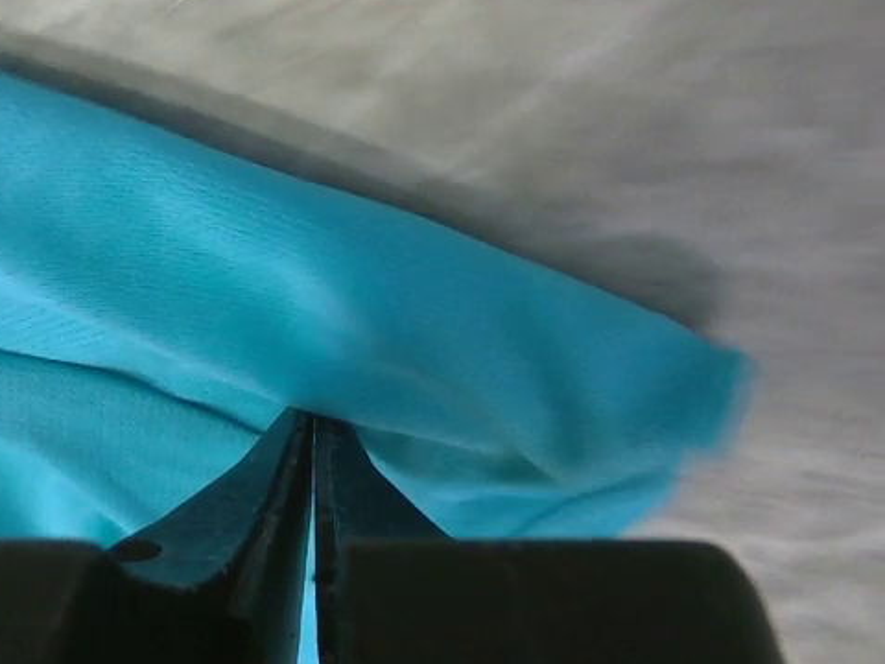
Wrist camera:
Distance from the claw tips to the teal cloth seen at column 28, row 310 is estimated at 5.8 cm.
